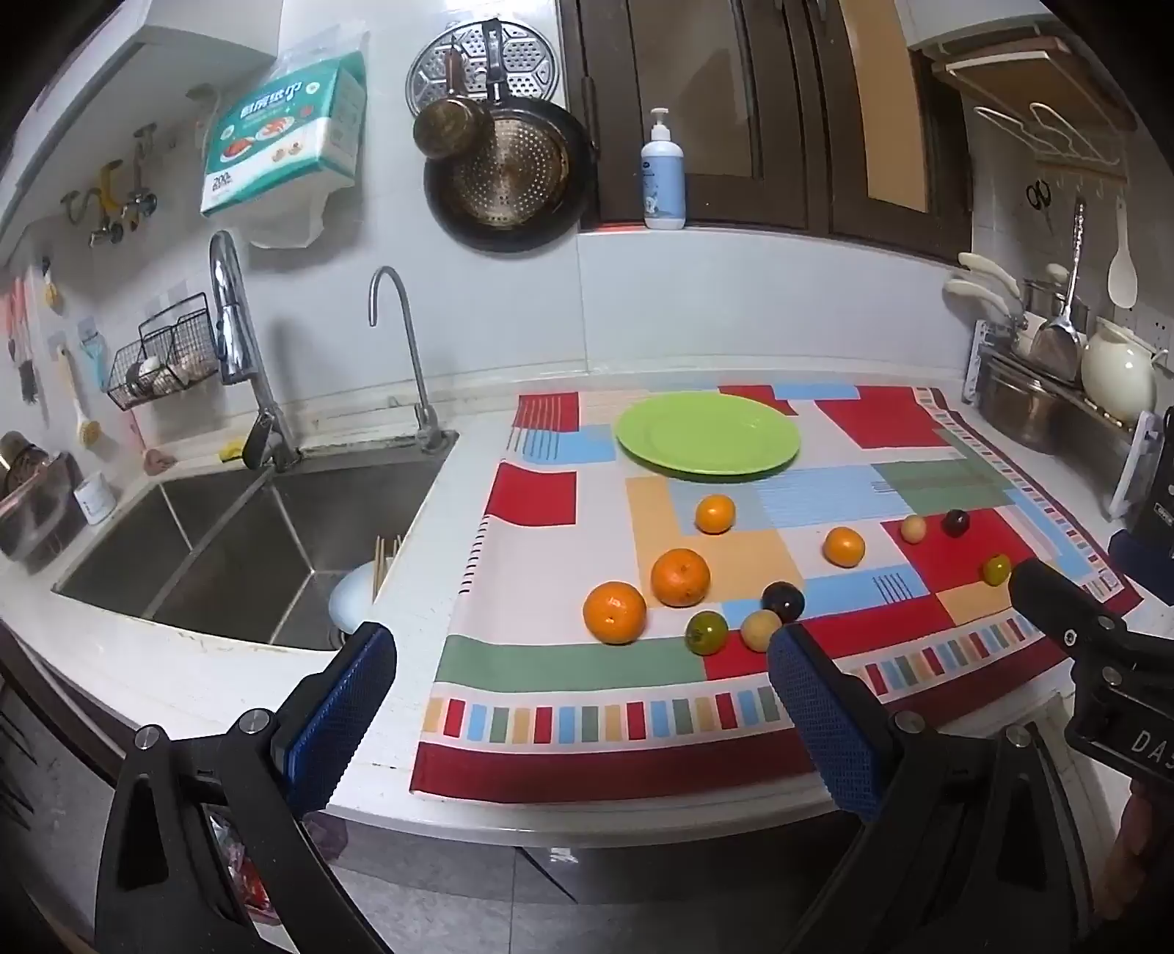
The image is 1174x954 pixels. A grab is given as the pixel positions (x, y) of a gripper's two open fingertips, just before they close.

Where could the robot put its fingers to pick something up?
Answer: [[799, 539], [883, 574]]

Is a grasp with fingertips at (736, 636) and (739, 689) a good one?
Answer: No

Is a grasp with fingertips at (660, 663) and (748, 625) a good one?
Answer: No

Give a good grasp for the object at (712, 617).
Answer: [[671, 650], [732, 626]]

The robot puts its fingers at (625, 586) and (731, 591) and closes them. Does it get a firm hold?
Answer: Yes

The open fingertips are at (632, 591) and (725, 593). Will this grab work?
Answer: Yes

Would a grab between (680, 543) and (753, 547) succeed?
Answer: No

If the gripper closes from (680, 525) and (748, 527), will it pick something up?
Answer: Yes

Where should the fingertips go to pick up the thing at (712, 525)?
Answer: [[685, 525], [742, 520]]

